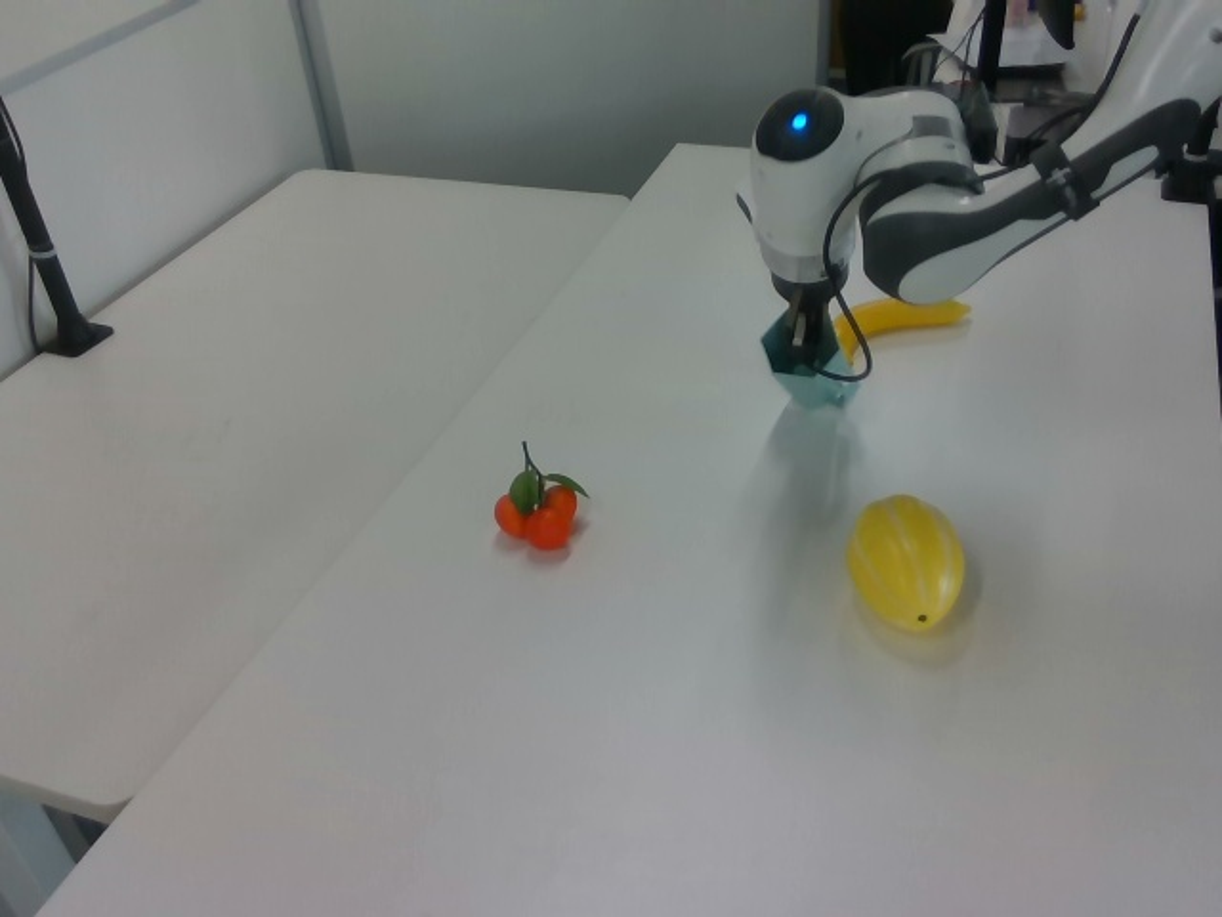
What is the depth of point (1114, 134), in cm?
83.0
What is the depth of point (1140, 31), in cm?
81.9
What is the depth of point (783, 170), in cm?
91.5
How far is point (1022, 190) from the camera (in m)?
0.864
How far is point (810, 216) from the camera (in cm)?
95.7
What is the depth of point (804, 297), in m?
1.092
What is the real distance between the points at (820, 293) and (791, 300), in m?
0.032
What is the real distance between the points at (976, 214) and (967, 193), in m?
0.030
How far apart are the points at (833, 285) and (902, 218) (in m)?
0.184
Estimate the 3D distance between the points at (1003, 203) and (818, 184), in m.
0.142
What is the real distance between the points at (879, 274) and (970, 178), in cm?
10.2
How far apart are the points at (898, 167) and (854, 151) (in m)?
0.036
